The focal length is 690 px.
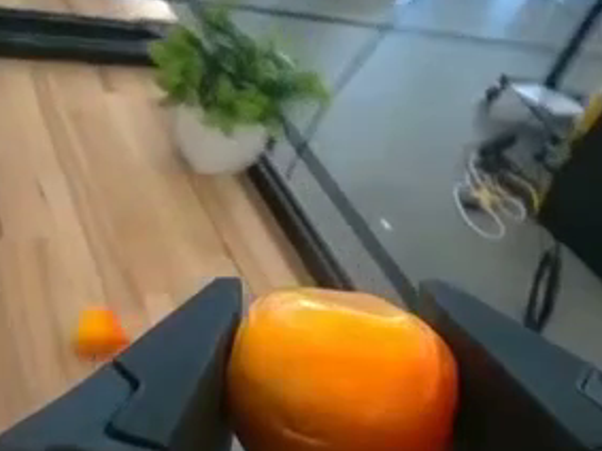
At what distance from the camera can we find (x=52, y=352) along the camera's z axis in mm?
451

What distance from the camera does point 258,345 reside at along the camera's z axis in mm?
88

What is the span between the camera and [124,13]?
83.2cm

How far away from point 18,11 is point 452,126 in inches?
100.98

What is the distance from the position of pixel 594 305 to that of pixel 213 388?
2527 mm

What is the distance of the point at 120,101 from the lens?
2.311 ft

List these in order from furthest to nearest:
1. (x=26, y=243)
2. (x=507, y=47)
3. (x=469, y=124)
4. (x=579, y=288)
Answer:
(x=507, y=47)
(x=469, y=124)
(x=579, y=288)
(x=26, y=243)

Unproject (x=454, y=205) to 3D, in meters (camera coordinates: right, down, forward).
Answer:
(0.563, -0.077, 2.572)

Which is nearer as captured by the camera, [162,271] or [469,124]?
[162,271]

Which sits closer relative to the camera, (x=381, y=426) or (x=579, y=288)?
(x=381, y=426)

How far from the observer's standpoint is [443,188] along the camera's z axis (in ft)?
8.680

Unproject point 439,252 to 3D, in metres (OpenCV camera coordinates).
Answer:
(0.454, 0.085, 2.307)

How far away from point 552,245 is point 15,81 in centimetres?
226.4

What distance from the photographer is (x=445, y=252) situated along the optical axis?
232.1 centimetres

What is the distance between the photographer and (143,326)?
1.628 feet

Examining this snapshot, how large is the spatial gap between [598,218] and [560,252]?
18.5cm

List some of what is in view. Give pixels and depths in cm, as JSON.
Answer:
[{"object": "small orange fruit", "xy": [337, 373], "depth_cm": 8.5}]

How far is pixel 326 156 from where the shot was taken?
253.5 centimetres
